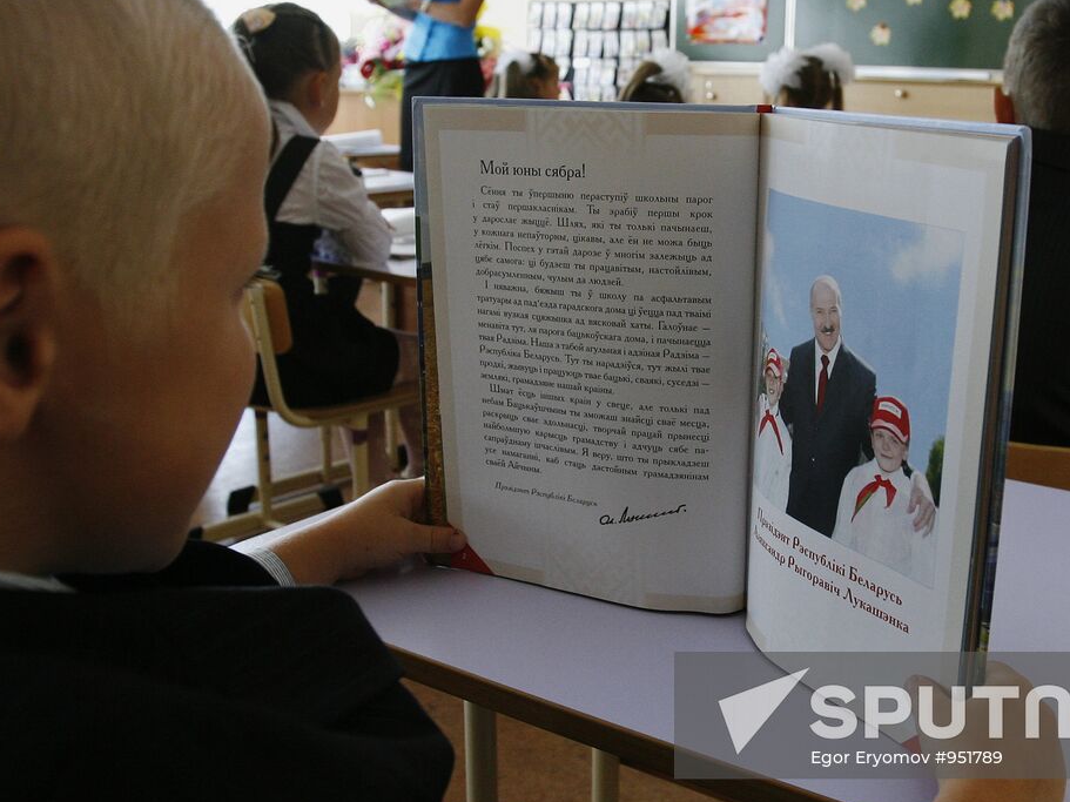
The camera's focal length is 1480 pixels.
At full length, the book page with text measures close to 28 centimeters.
The estimated width of the open book at (717, 359) is 34 centimeters.
The book page with text has a width of 18 centimeters.
Tip to tip, the portrait photo in book at (856, 378) measures about 17 centimeters.
